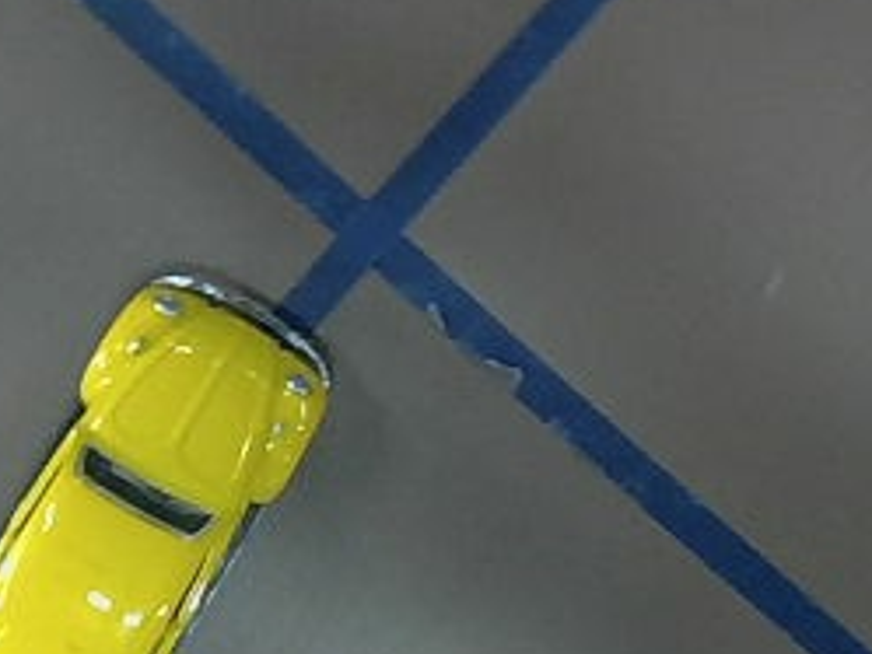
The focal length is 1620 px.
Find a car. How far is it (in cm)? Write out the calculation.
Position in the image: (208, 389)
Endpoints: (37, 480), (217, 582)
Span in pixels = √((217 - 37)² + (582 - 480)²) = 207 px
Real span ≈ 4.0 cm
Depth = focal length × real span / span in pixels = 1620 × 4.0 / 207 = 31.3 cm
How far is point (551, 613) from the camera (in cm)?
35.3
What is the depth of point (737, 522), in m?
0.35
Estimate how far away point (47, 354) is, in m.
0.34
